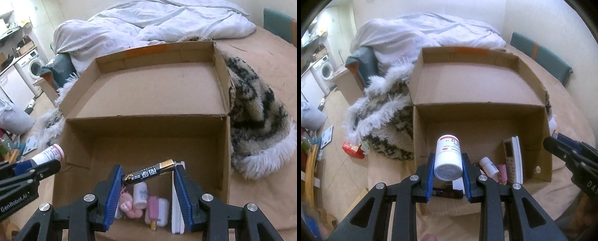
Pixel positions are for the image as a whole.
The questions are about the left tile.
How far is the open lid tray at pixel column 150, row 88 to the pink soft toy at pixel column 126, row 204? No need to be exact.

211 mm

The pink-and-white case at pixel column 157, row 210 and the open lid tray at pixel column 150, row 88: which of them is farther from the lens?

the open lid tray

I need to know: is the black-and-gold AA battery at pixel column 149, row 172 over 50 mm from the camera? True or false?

true

